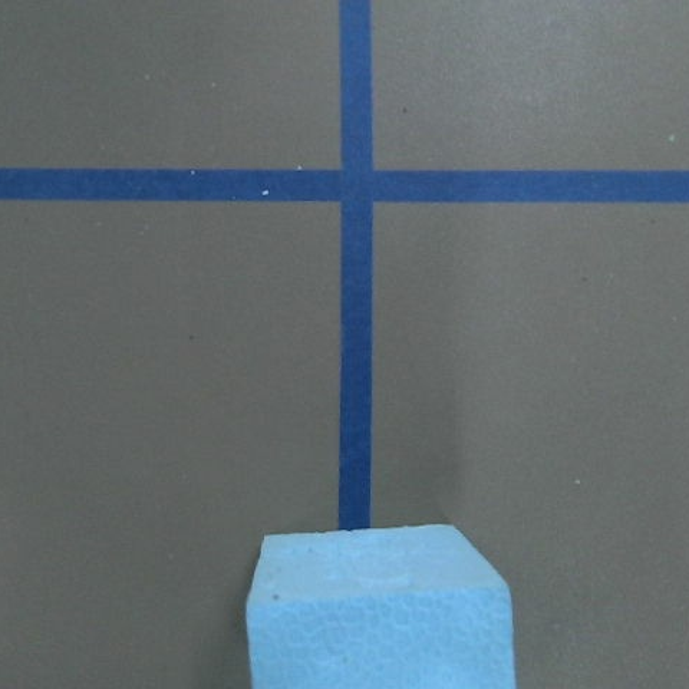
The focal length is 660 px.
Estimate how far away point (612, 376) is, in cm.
20.6
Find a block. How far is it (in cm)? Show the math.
Pixel: (371, 609)
Opposite edges: (247, 607), (510, 607)
Size in pixels = 510 - 247 = 263 px
True size ~ 5.6 cm
Depth = focal length * true size / size in pixels = 660 * 5.6 / 263 = 14.1 cm
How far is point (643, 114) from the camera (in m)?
0.21
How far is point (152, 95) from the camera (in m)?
0.21
